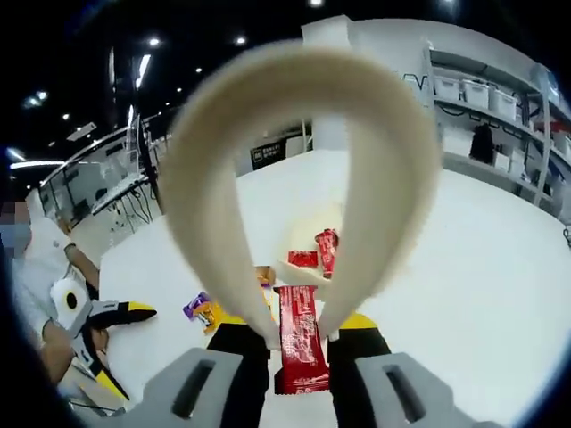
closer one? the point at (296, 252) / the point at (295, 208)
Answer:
the point at (296, 252)
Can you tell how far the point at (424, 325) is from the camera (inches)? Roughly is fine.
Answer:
7 in
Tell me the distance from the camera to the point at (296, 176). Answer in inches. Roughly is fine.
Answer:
25 in
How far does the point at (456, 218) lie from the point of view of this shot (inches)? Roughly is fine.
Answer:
13 in
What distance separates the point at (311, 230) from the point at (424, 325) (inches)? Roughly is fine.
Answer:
10 in
